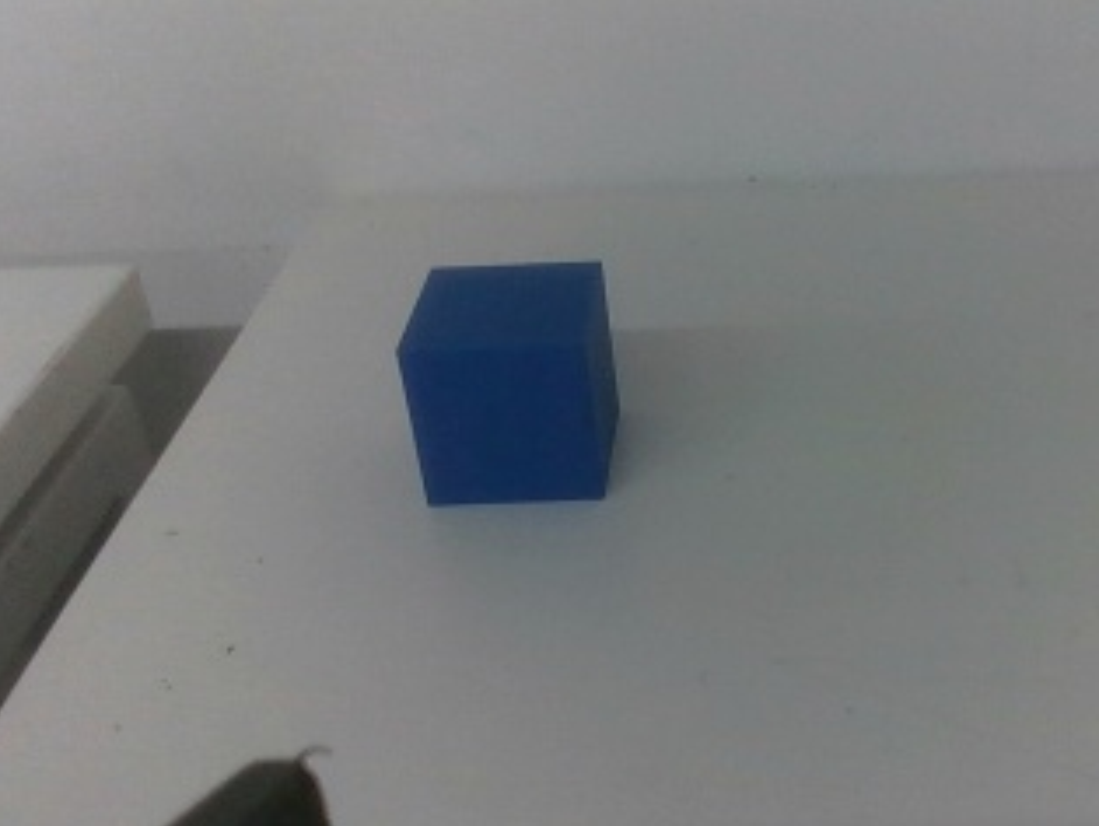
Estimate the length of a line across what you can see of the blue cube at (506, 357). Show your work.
Real size ≈ 6.6 cm
Edge pixels: (502, 268), (513, 502)
Apparent size = sqrt((513 - 502)^2 + (502 - 268)^2) = 234 px
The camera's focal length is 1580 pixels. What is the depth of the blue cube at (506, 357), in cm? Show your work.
Distance = focal length * real size / apparent size = 1580 * 6.6 / 234 = 44.6 cm
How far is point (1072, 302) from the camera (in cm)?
52.3
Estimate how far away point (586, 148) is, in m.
0.612
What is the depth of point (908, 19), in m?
0.581
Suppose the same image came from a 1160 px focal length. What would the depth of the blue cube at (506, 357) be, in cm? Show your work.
Distance = focal length * real size / apparent size = 1160 * 6.6 / 234 = 32.7 cm
